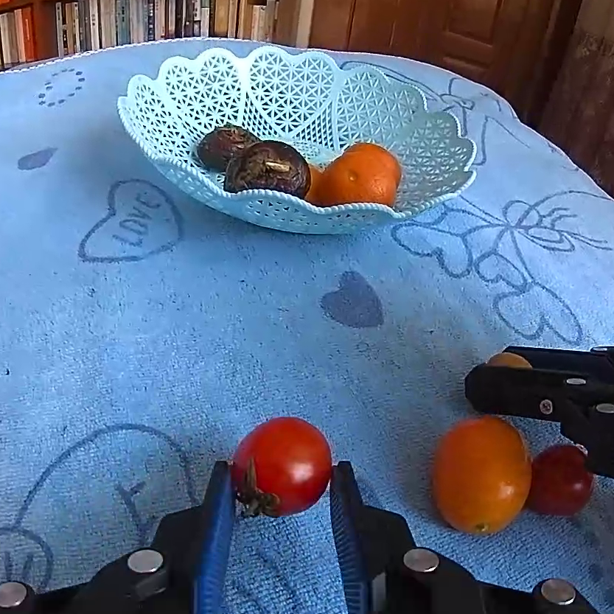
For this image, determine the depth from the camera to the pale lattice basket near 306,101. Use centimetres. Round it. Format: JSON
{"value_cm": 31}
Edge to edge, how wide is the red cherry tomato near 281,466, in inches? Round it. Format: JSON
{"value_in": 1}
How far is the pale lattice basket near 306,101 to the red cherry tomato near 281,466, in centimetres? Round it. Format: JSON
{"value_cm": 31}
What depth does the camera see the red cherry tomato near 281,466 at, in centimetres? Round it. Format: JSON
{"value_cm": 11}
